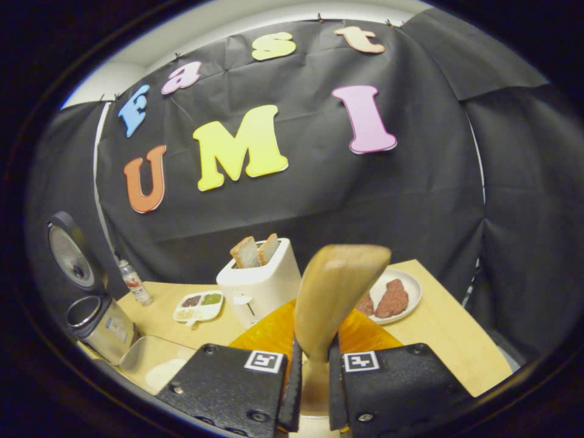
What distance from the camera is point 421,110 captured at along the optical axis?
0.495 meters

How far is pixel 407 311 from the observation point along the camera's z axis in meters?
0.275

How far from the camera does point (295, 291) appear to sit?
40.1cm

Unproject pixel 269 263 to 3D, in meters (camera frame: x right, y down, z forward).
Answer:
(-0.044, 0.094, 0.356)

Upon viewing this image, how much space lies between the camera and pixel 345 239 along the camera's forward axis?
2.065ft

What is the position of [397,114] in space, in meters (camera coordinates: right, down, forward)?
(0.360, -0.430, 0.520)

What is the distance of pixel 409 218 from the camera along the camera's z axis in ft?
1.889

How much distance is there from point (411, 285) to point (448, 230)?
385 millimetres

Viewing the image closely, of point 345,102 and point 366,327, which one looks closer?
point 366,327

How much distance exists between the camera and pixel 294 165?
62.8cm

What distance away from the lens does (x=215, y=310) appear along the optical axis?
434 mm

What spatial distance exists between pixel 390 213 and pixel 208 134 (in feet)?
2.494

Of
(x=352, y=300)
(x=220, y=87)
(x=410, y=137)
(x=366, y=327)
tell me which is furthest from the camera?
(x=220, y=87)

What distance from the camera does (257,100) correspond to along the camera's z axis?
24.72 inches

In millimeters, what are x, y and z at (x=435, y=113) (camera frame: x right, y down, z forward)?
(526, -468, 481)

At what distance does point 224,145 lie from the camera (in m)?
0.665

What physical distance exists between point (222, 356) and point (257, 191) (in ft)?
2.064

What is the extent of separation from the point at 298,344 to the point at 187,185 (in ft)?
2.491

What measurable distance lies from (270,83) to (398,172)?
0.641 metres

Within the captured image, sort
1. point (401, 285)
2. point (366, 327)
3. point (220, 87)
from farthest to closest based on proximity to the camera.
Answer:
1. point (220, 87)
2. point (401, 285)
3. point (366, 327)

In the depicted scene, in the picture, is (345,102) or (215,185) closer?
(345,102)

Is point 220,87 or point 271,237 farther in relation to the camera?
point 220,87

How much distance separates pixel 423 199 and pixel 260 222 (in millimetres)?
576
